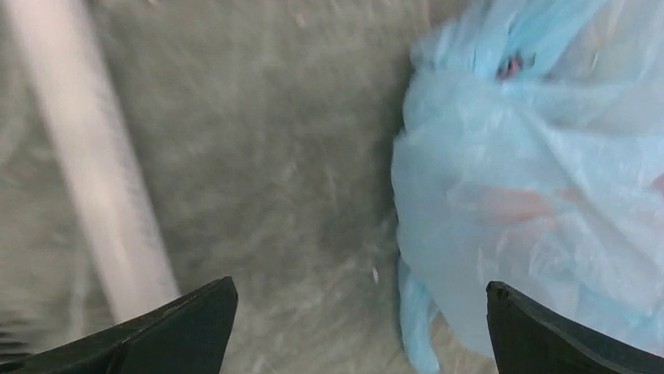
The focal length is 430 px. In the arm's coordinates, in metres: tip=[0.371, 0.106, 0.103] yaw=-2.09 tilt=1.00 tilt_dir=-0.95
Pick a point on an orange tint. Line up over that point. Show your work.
Orange tint: at (516, 203)
Where the gripper would land: (265, 272)
Gap right in the picture ≈ 0.094 m
Gap up in the picture ≈ 0.035 m
Picture right, in the arm's axes = (cos(yaw), sin(yaw)) = (cos(-2.09), sin(-2.09)) = (-0.496, -0.868)
Picture up, in the arm's axes = (-sin(yaw), cos(yaw)) = (0.868, -0.496)
Move = gap right × picture right + gap up × picture up = 0.094 × (-0.496, -0.868) + 0.035 × (0.868, -0.496) = (-0.016, -0.099) m
New position = tip + move = (0.371, 0.106) + (-0.016, -0.099) = (0.355, 0.007) m
Length of the move = √((-0.016)² + (-0.099)²) = 0.100 m
Lined up to begin with (within 0.02 m)? 0.100 ≥ 0.02, so no
